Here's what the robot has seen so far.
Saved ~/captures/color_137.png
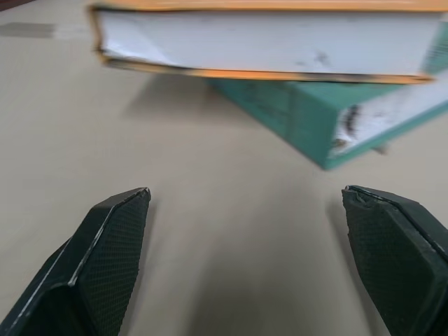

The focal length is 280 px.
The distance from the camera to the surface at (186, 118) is 17 cm.
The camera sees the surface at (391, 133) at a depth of 14 cm.
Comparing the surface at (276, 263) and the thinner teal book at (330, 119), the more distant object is the thinner teal book at (330, 119).
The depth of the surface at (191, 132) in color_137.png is 16 cm.
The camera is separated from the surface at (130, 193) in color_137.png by 9 cm.
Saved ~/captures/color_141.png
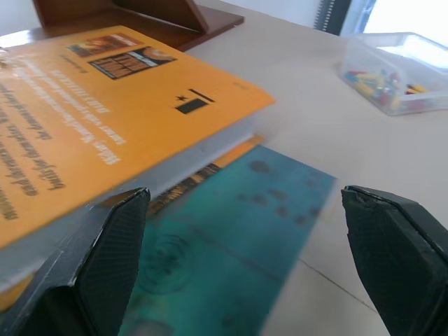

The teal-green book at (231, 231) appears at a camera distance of 15 cm.
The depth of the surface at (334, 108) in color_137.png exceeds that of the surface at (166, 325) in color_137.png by 3 cm.
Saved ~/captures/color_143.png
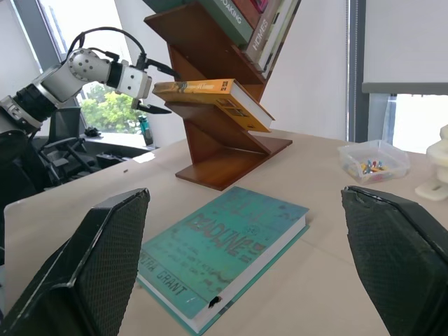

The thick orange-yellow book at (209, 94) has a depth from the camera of 47 cm.
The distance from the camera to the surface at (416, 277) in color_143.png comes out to 6 cm.
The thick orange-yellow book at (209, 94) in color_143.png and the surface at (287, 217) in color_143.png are 24 cm apart.
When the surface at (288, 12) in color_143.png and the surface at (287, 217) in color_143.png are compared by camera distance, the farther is the surface at (288, 12) in color_143.png.
